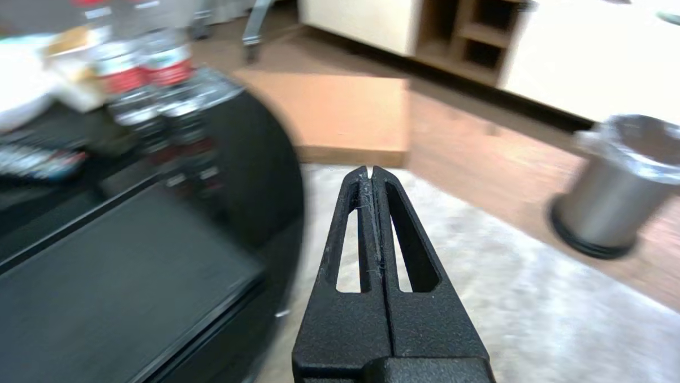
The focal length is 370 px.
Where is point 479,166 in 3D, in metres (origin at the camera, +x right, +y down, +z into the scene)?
(0.461, -0.081, 1.221)

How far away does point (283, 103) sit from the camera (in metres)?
1.349

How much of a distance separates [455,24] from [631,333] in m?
1.265

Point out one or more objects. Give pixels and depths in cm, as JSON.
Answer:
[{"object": "rug", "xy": [512, 284], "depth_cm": 90.4}]

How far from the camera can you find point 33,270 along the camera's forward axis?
1.417ft

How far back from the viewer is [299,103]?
1.347m

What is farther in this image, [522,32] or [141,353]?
[522,32]

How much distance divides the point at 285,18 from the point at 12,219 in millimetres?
1888

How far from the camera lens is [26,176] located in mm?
549

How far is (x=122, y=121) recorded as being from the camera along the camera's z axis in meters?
0.658

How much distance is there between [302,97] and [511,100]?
83.3 centimetres

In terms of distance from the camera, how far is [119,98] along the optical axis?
62.7 centimetres

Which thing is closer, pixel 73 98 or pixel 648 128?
pixel 73 98

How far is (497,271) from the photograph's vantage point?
931 mm

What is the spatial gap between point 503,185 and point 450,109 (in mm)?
433

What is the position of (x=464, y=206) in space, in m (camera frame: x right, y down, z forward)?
(0.368, 0.045, 1.090)

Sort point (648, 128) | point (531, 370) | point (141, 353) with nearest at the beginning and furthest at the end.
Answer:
point (141, 353) → point (531, 370) → point (648, 128)

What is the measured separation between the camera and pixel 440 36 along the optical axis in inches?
61.62
